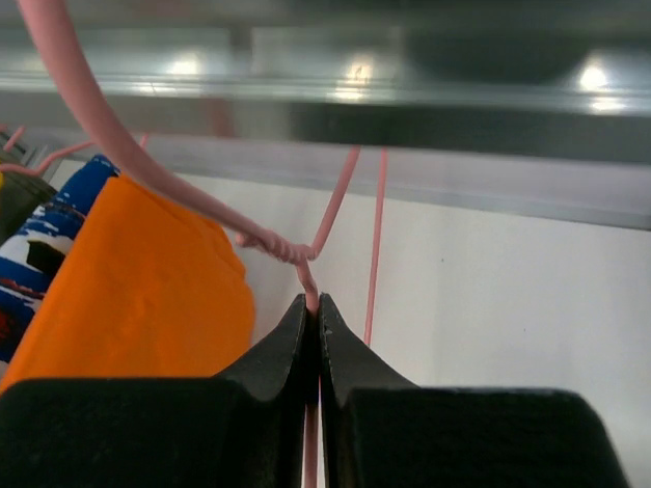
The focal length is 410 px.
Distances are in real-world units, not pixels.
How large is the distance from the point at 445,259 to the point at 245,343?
0.29 metres

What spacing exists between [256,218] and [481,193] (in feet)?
1.11

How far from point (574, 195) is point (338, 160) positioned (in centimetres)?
33.0

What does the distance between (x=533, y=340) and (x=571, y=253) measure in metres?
0.14

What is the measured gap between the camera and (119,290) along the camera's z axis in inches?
11.49

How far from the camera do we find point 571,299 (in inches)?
20.12

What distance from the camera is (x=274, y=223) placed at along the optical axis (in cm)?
62.6

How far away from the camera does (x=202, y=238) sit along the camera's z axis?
0.37 m

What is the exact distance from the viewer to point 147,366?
0.32m

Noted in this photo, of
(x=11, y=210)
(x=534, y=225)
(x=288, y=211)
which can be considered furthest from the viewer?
(x=288, y=211)

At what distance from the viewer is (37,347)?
0.26m

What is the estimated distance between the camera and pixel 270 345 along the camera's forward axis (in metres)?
0.10

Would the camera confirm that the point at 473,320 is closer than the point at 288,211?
Yes

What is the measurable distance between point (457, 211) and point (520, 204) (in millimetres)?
90

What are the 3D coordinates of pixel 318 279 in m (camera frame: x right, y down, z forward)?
(-0.010, 0.050, 0.572)

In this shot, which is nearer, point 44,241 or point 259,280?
point 44,241

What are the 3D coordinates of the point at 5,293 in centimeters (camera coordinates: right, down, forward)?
(-22.4, 3.5, 28.0)

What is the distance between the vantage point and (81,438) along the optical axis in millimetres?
31

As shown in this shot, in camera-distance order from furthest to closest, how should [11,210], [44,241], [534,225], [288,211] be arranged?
1. [288,211]
2. [534,225]
3. [11,210]
4. [44,241]

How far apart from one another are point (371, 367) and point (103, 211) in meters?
0.27

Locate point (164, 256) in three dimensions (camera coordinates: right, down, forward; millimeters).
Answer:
(-129, 10, 324)

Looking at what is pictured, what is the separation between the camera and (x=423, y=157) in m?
0.56

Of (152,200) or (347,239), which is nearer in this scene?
(152,200)
